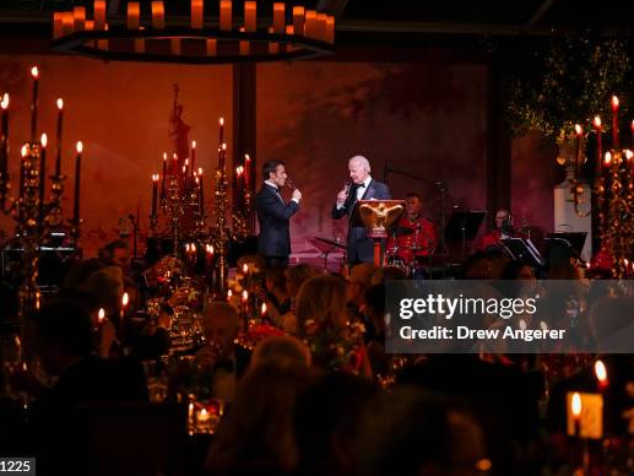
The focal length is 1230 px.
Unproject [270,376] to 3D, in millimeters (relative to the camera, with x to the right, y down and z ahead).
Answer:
(-122, 361, 3232)

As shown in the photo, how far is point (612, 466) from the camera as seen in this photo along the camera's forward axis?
304cm

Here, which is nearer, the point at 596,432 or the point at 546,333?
the point at 596,432

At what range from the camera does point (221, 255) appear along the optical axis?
885 cm

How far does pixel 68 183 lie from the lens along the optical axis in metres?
16.8

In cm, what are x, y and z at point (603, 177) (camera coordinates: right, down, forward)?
(133, -28, 572)

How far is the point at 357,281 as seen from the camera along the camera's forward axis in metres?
7.84

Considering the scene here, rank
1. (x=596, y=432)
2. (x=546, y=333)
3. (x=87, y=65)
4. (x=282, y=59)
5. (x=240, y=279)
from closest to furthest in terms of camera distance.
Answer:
1. (x=596, y=432)
2. (x=546, y=333)
3. (x=240, y=279)
4. (x=282, y=59)
5. (x=87, y=65)

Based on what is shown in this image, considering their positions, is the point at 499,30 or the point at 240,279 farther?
the point at 499,30

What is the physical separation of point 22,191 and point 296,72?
12390 millimetres

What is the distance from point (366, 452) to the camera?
7.39 feet

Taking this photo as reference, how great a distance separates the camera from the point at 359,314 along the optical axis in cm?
713

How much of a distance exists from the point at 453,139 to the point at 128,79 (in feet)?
15.1

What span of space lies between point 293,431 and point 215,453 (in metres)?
0.28

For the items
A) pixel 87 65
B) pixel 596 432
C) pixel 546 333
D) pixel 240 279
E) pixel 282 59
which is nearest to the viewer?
pixel 596 432

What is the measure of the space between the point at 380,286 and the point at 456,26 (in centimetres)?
1107

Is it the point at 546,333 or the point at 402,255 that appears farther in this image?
the point at 402,255

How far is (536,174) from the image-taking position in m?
17.5

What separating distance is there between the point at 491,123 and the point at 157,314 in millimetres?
10392

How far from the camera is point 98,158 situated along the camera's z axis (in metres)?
16.7

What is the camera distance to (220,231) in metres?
8.89

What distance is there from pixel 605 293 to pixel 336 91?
12031 mm

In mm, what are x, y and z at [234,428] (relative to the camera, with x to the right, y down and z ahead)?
(-212, 492, 3182)
